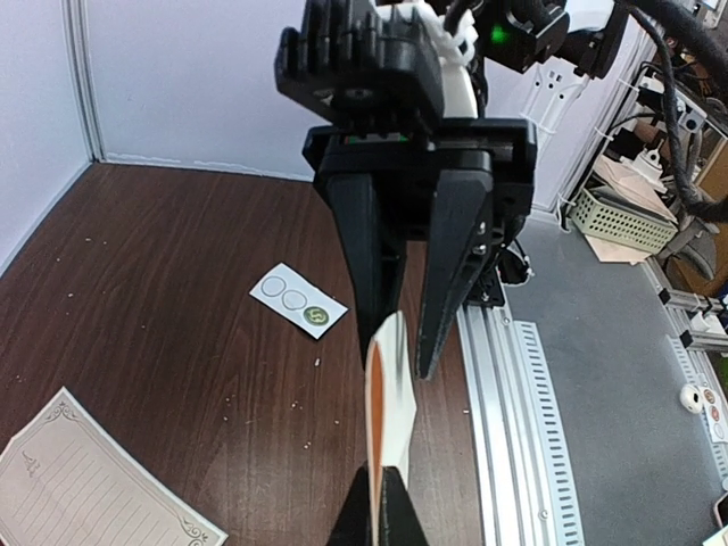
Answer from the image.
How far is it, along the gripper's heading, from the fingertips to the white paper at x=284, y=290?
38.1 centimetres

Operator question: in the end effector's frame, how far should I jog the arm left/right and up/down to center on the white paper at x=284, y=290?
left: 12.2 centimetres, down: 12.3 centimetres

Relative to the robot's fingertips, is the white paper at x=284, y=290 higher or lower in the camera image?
higher

